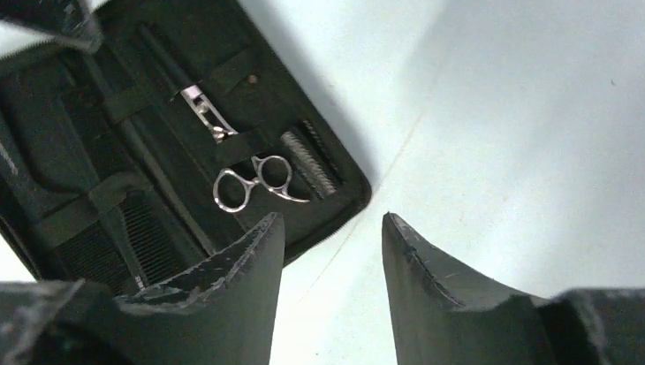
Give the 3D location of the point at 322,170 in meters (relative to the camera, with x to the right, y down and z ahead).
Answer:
(0.001, -0.009, 0.269)

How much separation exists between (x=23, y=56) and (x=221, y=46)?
12.9cm

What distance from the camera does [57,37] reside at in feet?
0.748

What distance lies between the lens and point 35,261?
0.243 meters

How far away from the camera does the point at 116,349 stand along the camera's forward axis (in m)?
0.045

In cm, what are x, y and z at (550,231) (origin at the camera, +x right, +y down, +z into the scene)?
(18.0, 3.8, 29.2)

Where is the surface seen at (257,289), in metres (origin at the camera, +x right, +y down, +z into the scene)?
(-0.018, 0.029, 0.105)

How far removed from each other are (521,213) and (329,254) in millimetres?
154

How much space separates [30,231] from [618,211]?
16.82 inches

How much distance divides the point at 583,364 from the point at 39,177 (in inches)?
11.89

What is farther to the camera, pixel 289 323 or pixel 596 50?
pixel 596 50

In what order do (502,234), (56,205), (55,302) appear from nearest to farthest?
(55,302), (56,205), (502,234)

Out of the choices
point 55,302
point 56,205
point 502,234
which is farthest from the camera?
point 502,234

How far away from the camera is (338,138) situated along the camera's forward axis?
284 millimetres

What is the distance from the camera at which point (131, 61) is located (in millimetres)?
266

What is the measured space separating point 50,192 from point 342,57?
22.1 centimetres

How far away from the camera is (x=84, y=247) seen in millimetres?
253

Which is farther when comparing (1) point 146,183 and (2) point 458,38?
(2) point 458,38

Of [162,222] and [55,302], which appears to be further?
[162,222]

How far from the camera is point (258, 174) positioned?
265mm

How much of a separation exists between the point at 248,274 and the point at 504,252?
254 millimetres

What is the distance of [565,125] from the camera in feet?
0.971

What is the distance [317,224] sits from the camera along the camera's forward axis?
27.1 centimetres
